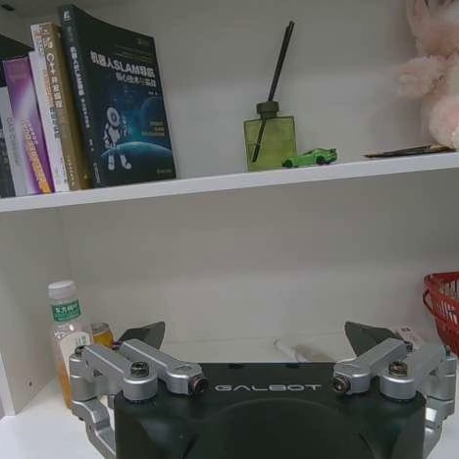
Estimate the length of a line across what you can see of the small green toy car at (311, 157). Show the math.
Physical size: about 7.3 cm
Opposite edges: (288, 159), (337, 155)
Size in the image = sqrt((337 - 288)^2 + (159 - 155)^2) = 49 px
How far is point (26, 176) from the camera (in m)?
0.595
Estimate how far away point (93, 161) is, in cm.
56.1
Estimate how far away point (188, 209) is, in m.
0.752
